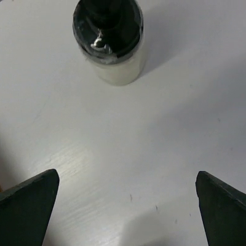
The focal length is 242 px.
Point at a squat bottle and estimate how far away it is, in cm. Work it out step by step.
Location: (109, 37)
Edges: (77, 43), (143, 43)
Span in pixels = 143 - 77 = 66 px
Physical span ≈ 5.5 cm
Depth = focal length × physical span / span in pixels = 242 × 5.5 / 66 = 20.2 cm
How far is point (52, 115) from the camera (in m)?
0.306
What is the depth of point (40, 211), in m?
0.125
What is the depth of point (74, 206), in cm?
31.2
